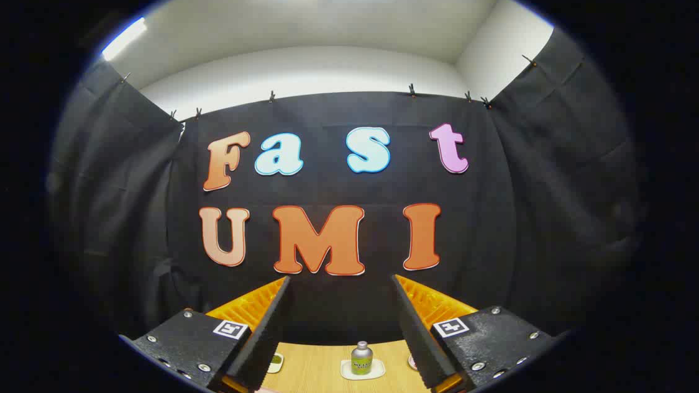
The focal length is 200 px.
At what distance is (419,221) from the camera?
768 mm

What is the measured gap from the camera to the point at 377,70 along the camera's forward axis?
190.1 centimetres

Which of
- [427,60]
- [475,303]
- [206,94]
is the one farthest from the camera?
[427,60]

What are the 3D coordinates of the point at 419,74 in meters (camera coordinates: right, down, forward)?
(0.882, -1.718, 1.964)

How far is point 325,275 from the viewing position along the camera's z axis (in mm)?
726

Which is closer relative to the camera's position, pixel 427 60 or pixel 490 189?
pixel 490 189

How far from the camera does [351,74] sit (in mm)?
1846

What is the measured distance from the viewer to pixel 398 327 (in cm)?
67.0

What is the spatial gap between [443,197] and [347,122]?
583 millimetres

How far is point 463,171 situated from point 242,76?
7.939 ft

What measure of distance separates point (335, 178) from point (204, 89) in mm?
2278

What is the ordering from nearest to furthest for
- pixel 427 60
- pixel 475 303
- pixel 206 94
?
pixel 475 303, pixel 206 94, pixel 427 60

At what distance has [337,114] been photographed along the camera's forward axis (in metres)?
0.919

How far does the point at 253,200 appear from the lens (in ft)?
2.635

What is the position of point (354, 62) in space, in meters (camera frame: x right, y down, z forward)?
(0.077, -1.807, 1.899)

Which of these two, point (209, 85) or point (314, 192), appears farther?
point (209, 85)

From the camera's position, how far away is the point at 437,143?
2.852 feet

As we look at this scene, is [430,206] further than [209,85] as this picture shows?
No

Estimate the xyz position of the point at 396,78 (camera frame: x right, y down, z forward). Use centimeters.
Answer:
(54.3, -153.2, 190.3)

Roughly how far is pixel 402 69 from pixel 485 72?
1.108m

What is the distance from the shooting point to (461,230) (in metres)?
0.760

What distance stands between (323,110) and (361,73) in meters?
1.441

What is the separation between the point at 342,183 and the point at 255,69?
2.146m
